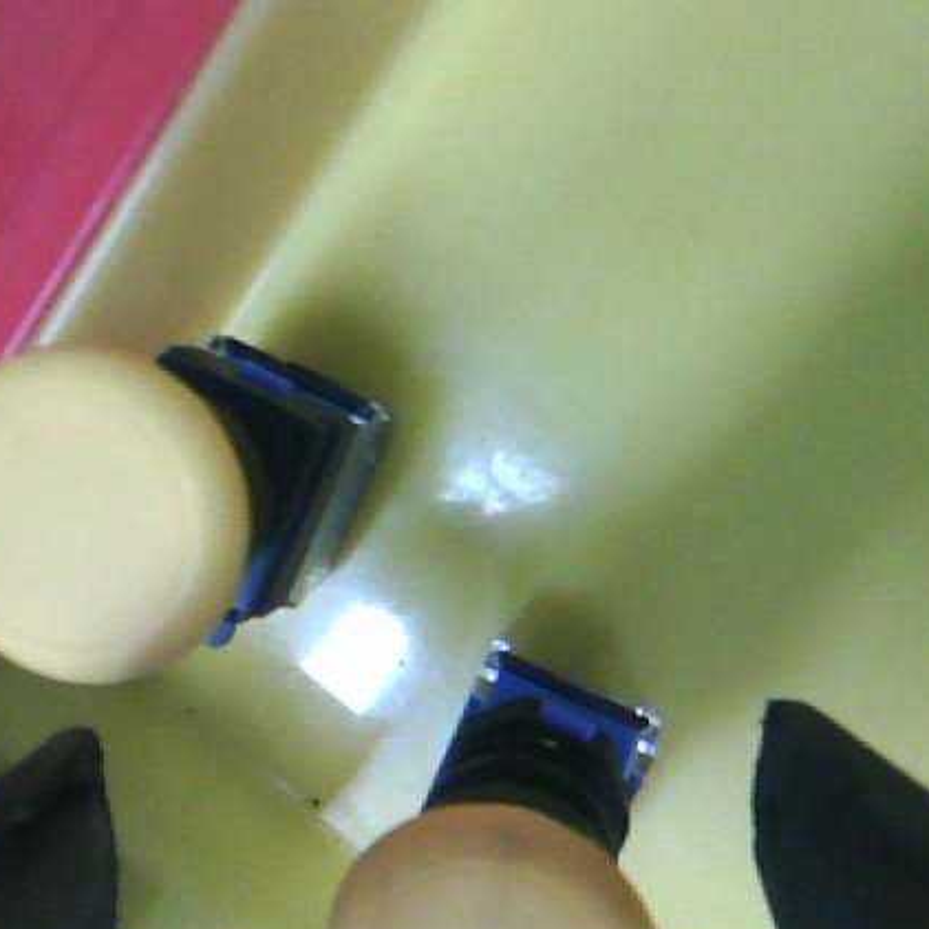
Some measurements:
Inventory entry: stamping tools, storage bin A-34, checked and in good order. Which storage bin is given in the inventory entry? Bin A-34
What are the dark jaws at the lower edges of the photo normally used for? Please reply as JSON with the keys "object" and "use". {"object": "gripper jaws", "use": "grasping and holding items"}
quick one: wrist camera frame, up or down for the fingers to point at the glossy yellow tray near <782, 354> up
What is the remaining forward travel for the fingers to reach the glossy yellow tray near <782, 354>? approx. 7.9 cm
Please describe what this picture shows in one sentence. Two objects with rounded, light tan tops and blue and black lower parts stand on a glossy yellowish surface, with a pinkish-red area in the upper left corner and dark gripper jaws at the lower edges.
is the glossy yellow tray near <782, 354> more right than the gripper fingers
(Y/N) Y
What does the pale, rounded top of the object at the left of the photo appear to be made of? It appears to be made of wood, or of a material resembling it.
